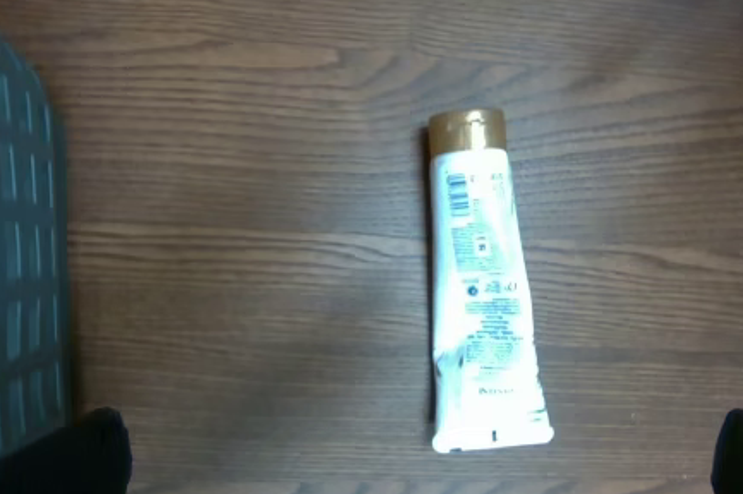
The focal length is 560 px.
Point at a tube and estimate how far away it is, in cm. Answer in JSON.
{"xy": [491, 410], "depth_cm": 34.0}
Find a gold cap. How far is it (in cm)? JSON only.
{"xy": [469, 129], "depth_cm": 33.1}
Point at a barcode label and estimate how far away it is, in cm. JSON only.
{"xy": [457, 180], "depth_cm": 33.0}
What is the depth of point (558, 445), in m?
0.38
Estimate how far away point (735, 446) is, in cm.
8.6
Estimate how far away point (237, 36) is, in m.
0.36
